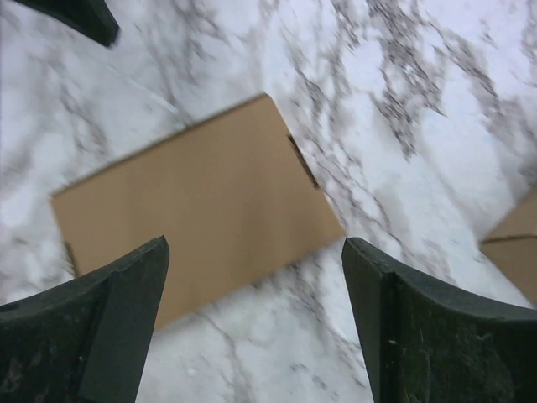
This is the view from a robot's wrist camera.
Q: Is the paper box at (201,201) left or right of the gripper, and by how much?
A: 45 millimetres left
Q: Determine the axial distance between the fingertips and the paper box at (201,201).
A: Approx. 86 millimetres
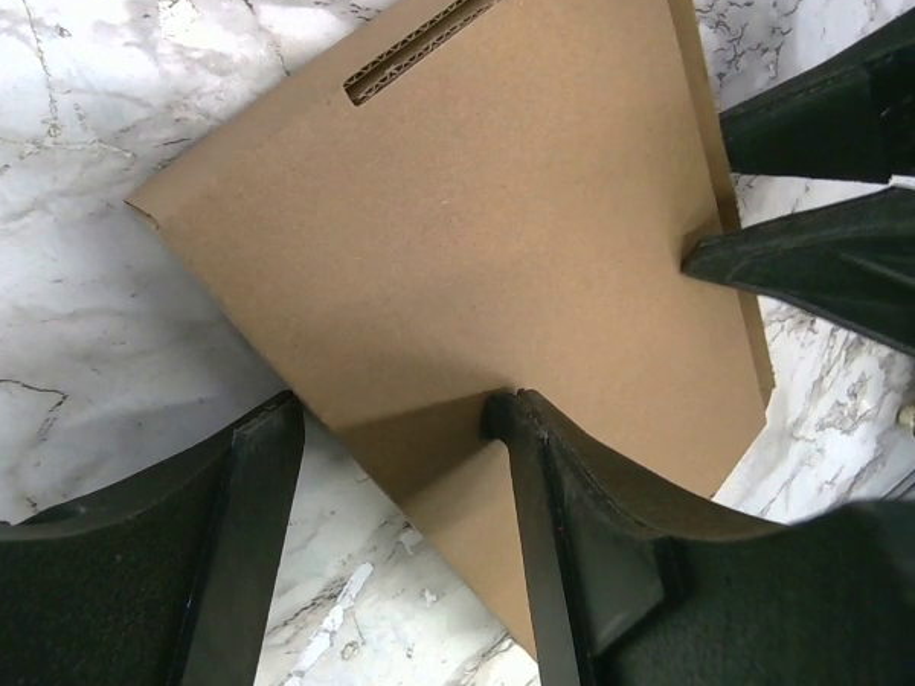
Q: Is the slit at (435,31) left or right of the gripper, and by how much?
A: 8 millimetres right
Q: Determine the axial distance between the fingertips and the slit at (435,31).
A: Approx. 37 millimetres
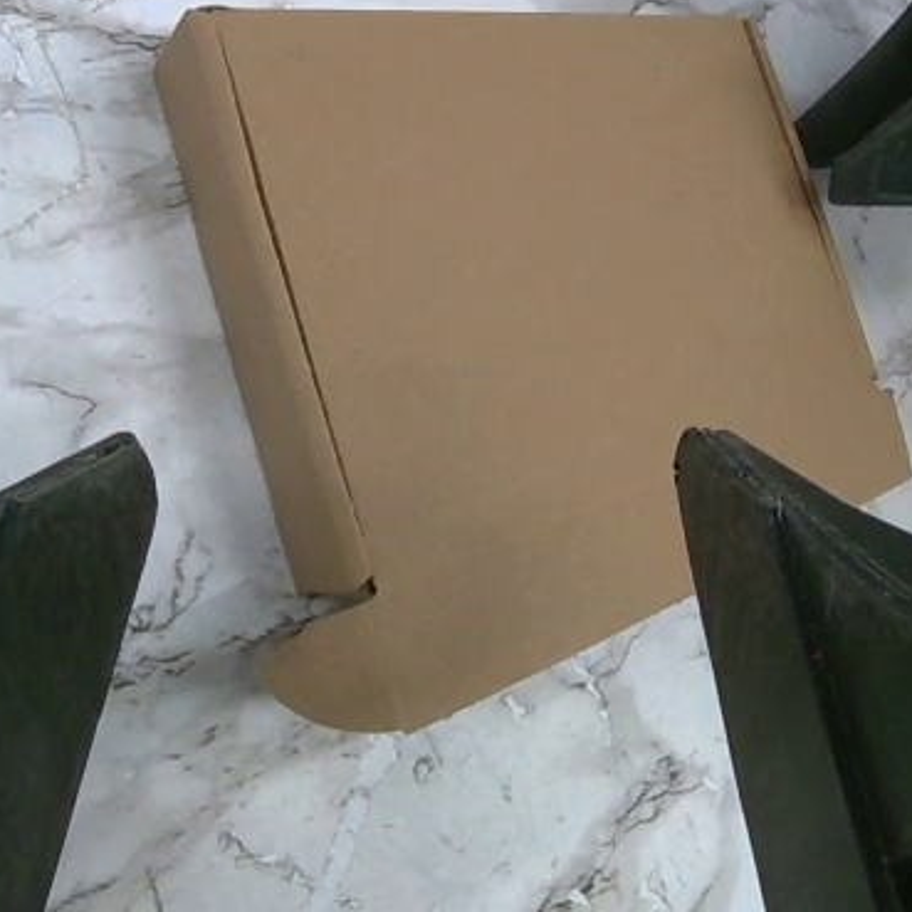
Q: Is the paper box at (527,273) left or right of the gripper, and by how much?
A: 24 millimetres right
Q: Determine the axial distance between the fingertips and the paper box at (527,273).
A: Approx. 85 millimetres
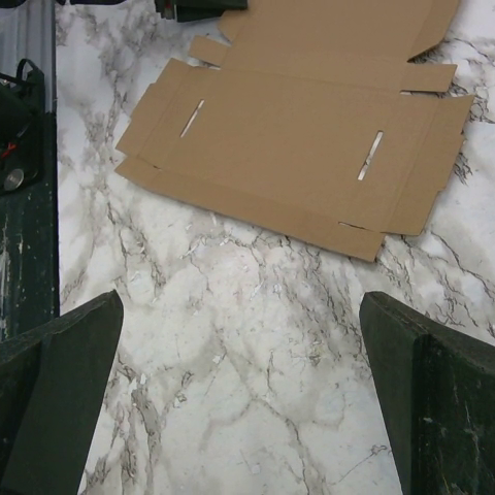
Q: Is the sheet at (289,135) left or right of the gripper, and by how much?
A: 39 millimetres right
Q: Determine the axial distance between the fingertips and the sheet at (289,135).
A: Approx. 239 millimetres
